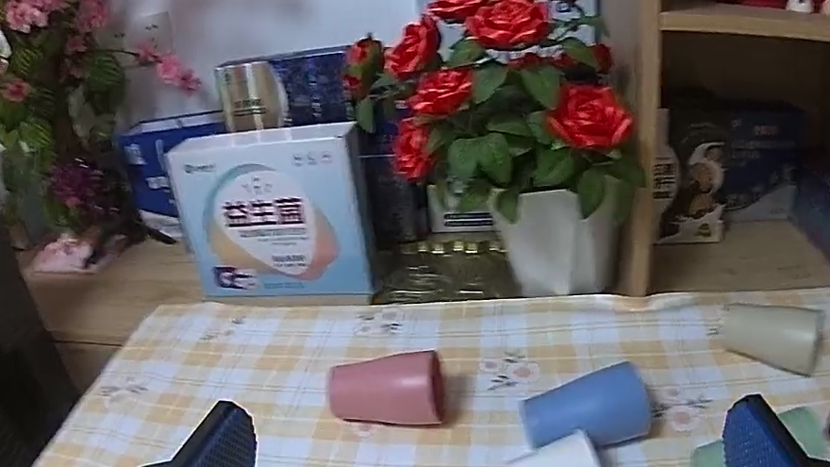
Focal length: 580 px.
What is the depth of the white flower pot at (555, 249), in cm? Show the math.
Actual span ≈ 13.5 cm
Edge pixels: (504, 246), (615, 238)
Span in pixels = sqrt((615 - 504)^2 + (246 - 238)^2) = 111 px
Depth = focal length * actual span / span in pixels = 580 * 13.5 / 111 = 70.5 cm
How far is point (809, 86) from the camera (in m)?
0.894
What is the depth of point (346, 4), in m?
0.900
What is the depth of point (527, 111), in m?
0.571
